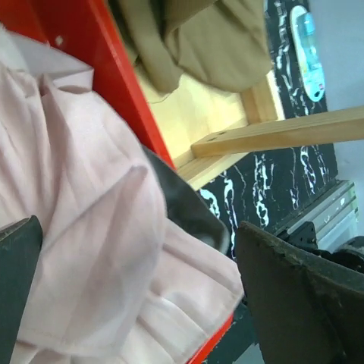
- How far from the tips of my gripper is the skirt at (14, 151)? Use inches. Digits only.
= 2.9
